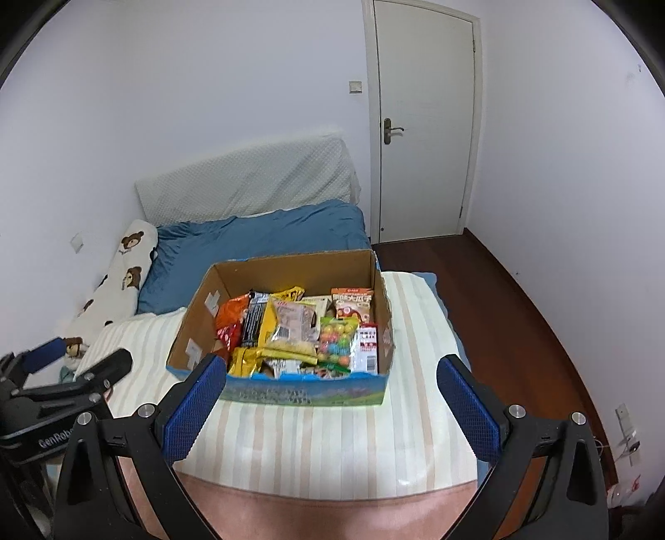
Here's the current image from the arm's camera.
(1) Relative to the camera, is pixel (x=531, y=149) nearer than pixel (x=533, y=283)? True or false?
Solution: true
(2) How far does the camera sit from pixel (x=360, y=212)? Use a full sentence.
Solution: Pixel (x=360, y=212) has a depth from the camera of 1.58 meters.
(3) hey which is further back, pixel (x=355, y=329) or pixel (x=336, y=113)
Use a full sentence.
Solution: From the camera's viewpoint, the farther of pixel (x=355, y=329) and pixel (x=336, y=113) is pixel (x=336, y=113).
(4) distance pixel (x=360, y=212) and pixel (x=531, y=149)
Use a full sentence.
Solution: A straight line from pixel (x=360, y=212) to pixel (x=531, y=149) would be 1.18 meters long.
